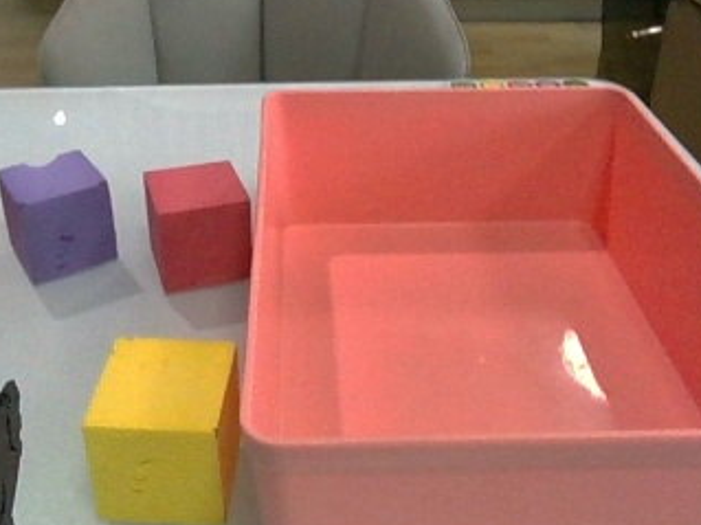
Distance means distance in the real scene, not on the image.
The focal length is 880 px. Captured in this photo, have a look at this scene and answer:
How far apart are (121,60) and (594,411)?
693mm

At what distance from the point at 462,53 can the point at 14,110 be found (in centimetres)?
46.5

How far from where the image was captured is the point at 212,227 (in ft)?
1.774

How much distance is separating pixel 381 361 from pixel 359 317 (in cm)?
4.4

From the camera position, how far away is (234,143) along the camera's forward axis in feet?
2.466

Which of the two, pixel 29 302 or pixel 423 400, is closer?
pixel 423 400

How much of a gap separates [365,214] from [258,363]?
0.931 ft

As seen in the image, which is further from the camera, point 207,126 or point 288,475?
point 207,126

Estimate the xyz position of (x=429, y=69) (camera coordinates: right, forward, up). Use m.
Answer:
(0.084, 0.940, 0.208)

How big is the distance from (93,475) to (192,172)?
23.6cm

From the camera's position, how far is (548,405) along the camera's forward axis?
1.598 feet

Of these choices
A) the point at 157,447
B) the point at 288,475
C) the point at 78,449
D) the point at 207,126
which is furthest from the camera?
the point at 207,126

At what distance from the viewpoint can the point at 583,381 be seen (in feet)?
1.650

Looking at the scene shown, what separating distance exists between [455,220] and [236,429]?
0.280 meters

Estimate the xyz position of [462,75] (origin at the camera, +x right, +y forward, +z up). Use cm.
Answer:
(11.8, 93.3, 19.9)

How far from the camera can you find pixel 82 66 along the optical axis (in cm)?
92.8

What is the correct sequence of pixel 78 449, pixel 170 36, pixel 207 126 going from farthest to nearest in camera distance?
pixel 170 36 → pixel 207 126 → pixel 78 449

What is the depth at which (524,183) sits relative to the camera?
2.057 feet

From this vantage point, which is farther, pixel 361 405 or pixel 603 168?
pixel 603 168

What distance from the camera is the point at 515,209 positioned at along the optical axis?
2.092ft

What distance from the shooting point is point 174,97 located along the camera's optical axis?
835mm

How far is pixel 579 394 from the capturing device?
1.622 feet

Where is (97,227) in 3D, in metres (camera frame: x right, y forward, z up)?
(-0.167, 0.567, 0.023)
